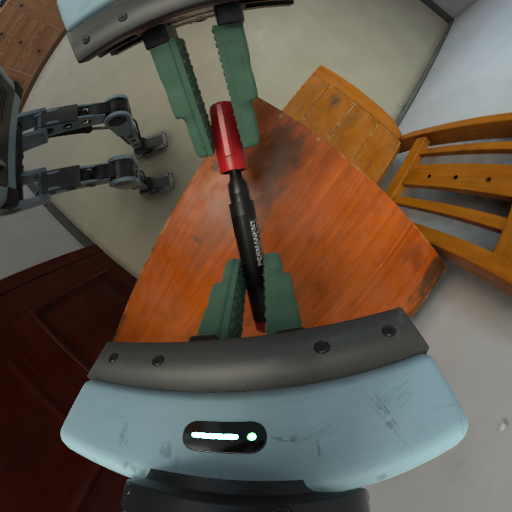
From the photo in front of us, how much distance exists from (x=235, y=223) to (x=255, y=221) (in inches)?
0.49

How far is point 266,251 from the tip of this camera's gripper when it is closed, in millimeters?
114

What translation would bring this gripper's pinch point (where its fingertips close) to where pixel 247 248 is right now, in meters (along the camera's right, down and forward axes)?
(-0.005, -0.013, -0.017)

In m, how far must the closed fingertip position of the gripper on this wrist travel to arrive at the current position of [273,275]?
0.036

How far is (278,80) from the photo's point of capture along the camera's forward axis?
0.846m

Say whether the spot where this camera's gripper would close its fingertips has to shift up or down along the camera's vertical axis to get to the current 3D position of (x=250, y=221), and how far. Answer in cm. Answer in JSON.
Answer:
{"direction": "up", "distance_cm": 2.9}

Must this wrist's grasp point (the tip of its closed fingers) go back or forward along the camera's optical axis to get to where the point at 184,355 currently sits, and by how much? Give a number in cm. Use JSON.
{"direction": "back", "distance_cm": 9.1}

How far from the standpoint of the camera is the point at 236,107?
0.322 ft

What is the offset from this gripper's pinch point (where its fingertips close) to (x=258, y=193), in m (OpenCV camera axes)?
(0.004, -0.081, 0.096)

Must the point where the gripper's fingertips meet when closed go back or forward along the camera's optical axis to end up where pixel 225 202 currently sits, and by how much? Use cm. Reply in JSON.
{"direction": "forward", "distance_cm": 10.0}

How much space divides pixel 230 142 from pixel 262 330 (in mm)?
127

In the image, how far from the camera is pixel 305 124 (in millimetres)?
529

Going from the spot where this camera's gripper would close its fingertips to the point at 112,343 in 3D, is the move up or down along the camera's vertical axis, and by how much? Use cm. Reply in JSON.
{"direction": "down", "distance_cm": 2.6}

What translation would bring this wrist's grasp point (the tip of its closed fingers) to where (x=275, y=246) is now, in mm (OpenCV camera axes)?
(24, -20, 110)

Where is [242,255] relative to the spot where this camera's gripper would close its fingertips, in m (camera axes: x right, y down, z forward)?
(-0.008, -0.009, -0.014)

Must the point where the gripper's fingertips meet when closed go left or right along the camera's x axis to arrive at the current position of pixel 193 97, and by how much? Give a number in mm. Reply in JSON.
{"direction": "left", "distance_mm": 32}

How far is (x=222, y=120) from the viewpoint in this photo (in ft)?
0.368

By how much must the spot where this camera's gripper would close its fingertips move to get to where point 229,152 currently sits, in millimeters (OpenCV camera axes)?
(-15, -68, -35)

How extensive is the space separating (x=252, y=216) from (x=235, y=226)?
1.2cm

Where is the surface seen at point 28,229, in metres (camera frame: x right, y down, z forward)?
(-1.259, -0.147, 0.741)
